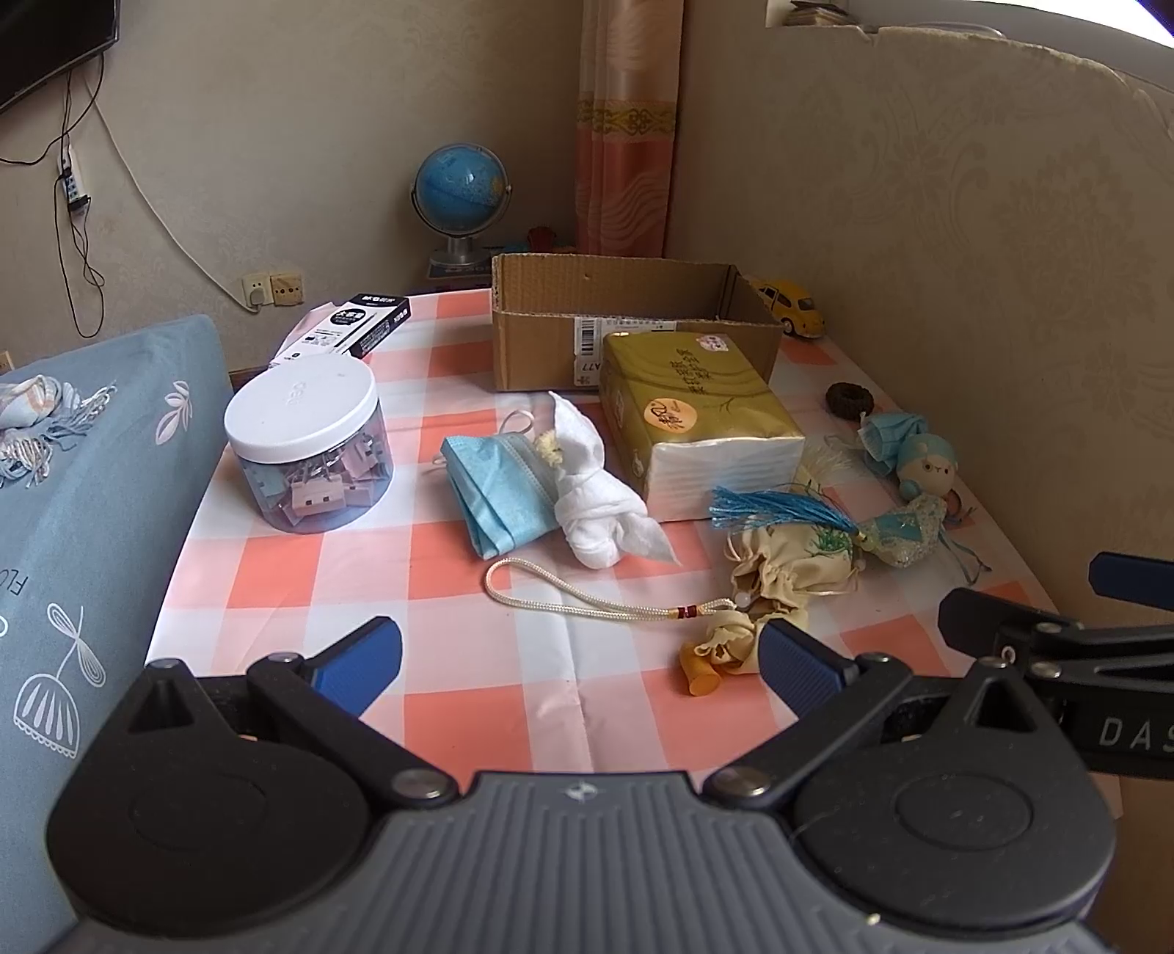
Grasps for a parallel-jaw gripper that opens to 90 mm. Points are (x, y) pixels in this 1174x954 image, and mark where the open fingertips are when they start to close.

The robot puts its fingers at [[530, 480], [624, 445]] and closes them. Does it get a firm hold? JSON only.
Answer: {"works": true}

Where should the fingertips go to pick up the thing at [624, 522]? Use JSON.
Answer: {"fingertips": [[533, 462], [624, 463]]}

